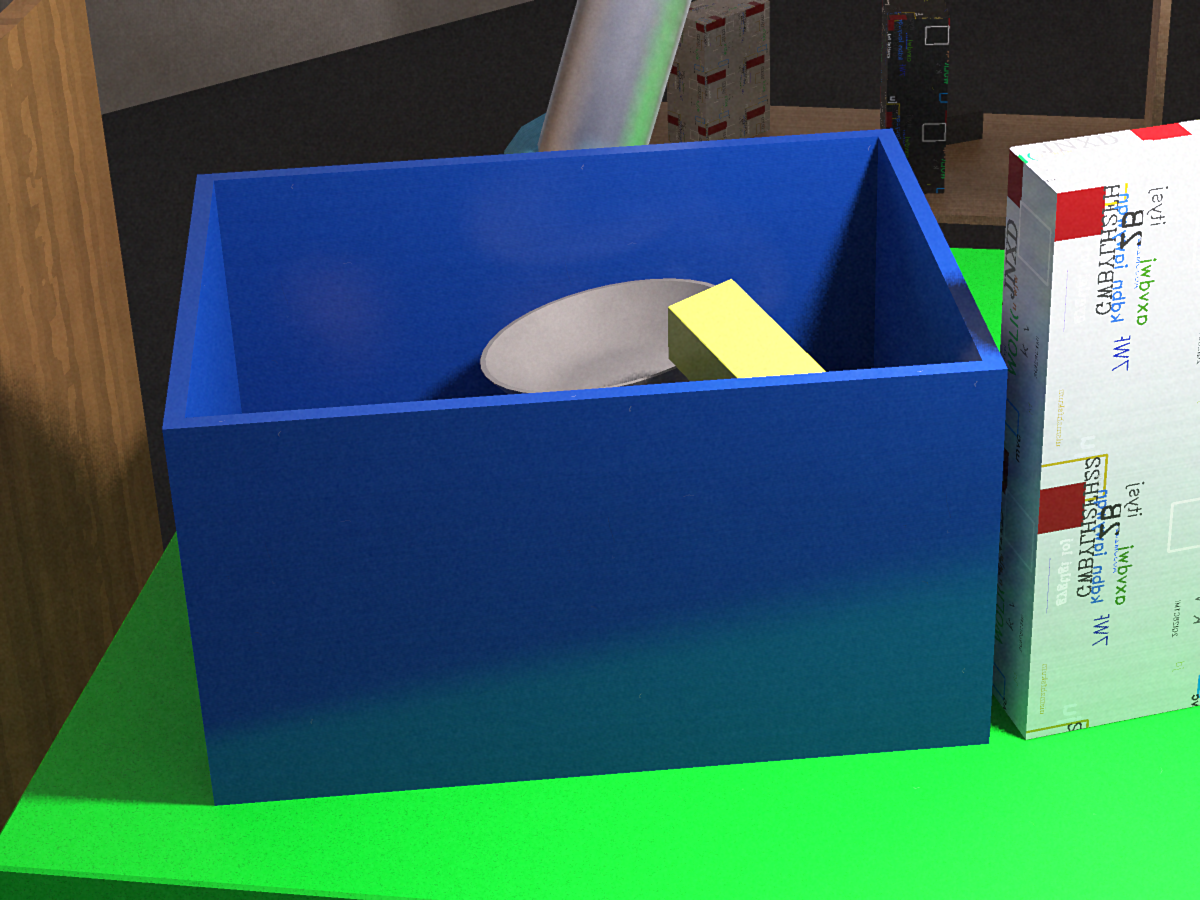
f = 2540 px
Work out how far the bowl seen at (591, 340) is from the camera's viewpoint. [meters]
1.46 m.

Which object has the greater depth, the spot at pixel (467, 87) or the spot at pixel (25, 766)?
The spot at pixel (467, 87).

Tell me: the spot at pixel (689, 888) or the spot at pixel (861, 267), which is nearer the camera?
The spot at pixel (689, 888).

So how far away from us is the spot at pixel (1113, 700) in this picture (meters)?
1.32 m.

How much distance lies between the spot at pixel (689, 888) and the bowl seen at (591, 340), point to point (meters)?
0.36 m.

I'd like the distance from the camera to the spot at pixel (548, 553). [meters]
1.24 m.

